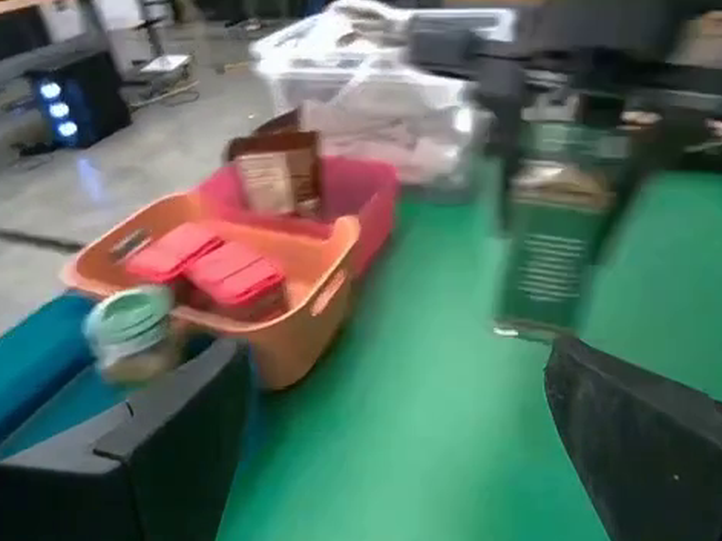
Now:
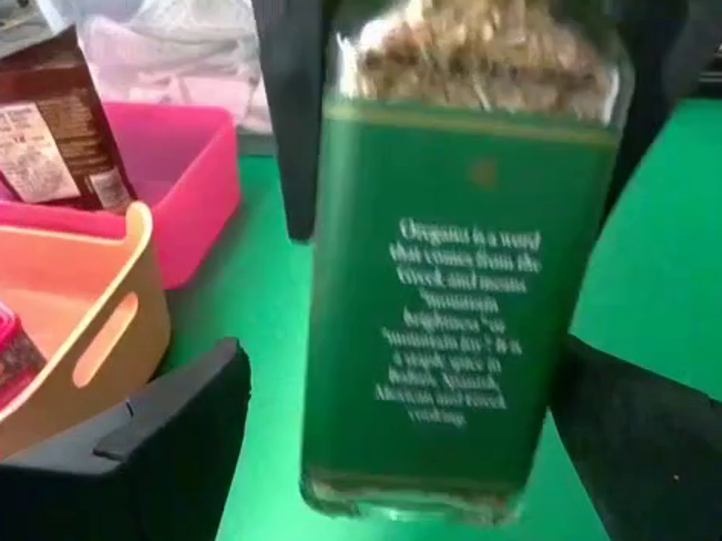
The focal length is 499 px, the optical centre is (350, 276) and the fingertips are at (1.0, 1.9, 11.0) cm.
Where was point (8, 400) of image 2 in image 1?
[280, 313]
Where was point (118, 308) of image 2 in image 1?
[335, 276]
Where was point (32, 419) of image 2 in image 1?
[287, 327]
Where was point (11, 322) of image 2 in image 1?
[282, 273]
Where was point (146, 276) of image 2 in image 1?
[350, 261]
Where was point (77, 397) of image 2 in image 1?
[309, 321]
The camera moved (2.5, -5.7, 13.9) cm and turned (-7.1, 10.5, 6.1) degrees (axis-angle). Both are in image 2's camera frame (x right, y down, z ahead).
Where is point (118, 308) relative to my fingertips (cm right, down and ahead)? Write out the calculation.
Same point in image 1: (335, 276)
Lens distortion: small
With the camera's turn undone = (335, 276) rotated by (7.1, -10.5, -6.1) degrees = (238, 220)
Disparity in x = 238 - 118 = 120 px
Pixels from centre = 238 - 350 = -112 px
Depth = (focal length * move right - pixels from centre * move ahead) / disparity = (499 * 2.5 - (-112) * 13.9) / 120 = (1247.5 - (-1556.8)) / 120 = 2804.3 / 120 = 23.4 cm
Right of the camera = (x - centre x) * depth / focal length = (118 - 350) * 23.4 / 499 = -10.9 cm
Down from the camera = (y - centre y) * depth / focal length = (308 - 276) * 23.4 / 499 = 1.5 cm
From the fingertips = (right, down, depth) - fingertips = (-10.9, 1.5, 23.4) - (1.0, 1.9, 11.0) = (-11.9, -0.4, 12.4) cm
Between the fingers? no
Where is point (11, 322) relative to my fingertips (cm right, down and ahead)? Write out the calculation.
Same point in image 1: (282, 273)
Lens distortion: small
With the camera's turn undone = (282, 273) rotated by (7.1, -10.5, -6.1) degrees = (181, 222)
Disparity in x = 181 - 11 = 170 px
Pixels from centre = 181 - 350 = -169 px
Depth = (focal length * move right - pixels from centre * move ahead) / disparity = (499 * 2.5 - (-169) * 13.9) / 170 = (1247.5 - (-2349.1)) / 170 = 3596.6 / 170 = 21.2 cm
Right of the camera ~ -14.6 cm
Down from the camera ~ 2.0 cm
From the fingertips = (right, down, depth) - fingertips = (-14.6, 2.0, 21.2) - (1.0, 1.9, 11.0) = (-15.6, 0.1, 10.2) cm
Between the fingers? no
